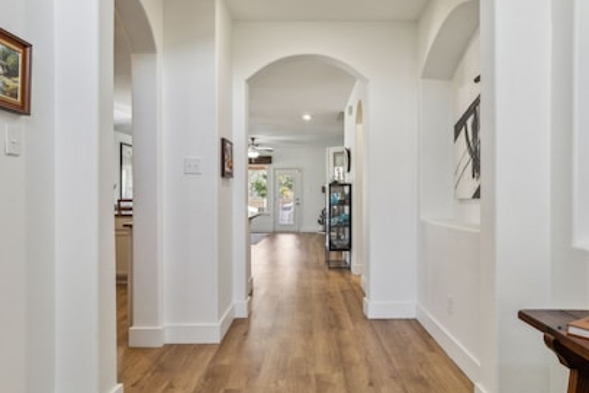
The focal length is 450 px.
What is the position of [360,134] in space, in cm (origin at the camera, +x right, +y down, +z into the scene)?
(89, -84, 610)

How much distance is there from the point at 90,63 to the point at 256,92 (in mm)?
4595

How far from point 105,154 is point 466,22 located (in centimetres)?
240

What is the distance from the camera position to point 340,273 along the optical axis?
629 centimetres

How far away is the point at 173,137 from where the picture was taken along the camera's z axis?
323cm

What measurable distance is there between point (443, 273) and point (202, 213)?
1.75 m

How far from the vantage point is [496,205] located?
6.48ft

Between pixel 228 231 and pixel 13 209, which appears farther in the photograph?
pixel 228 231

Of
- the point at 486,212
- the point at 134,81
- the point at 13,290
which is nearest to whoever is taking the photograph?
the point at 13,290

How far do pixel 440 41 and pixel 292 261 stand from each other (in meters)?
4.80

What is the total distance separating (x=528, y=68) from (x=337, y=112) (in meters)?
6.11

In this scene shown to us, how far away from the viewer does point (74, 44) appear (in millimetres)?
2028

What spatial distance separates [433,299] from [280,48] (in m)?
2.40

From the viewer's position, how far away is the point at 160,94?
318 cm

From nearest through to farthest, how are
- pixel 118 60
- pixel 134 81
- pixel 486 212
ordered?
pixel 486 212 < pixel 134 81 < pixel 118 60

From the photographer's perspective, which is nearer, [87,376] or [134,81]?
[87,376]

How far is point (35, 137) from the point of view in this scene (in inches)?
73.8

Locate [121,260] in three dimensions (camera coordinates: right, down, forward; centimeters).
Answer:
(-193, 71, 512)

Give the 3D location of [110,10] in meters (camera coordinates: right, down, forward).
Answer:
(-0.85, -0.86, 2.14)

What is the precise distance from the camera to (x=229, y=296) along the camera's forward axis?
3738mm

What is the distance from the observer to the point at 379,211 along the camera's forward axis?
3852 mm

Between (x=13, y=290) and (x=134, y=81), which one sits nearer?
(x=13, y=290)

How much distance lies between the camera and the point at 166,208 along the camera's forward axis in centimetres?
322
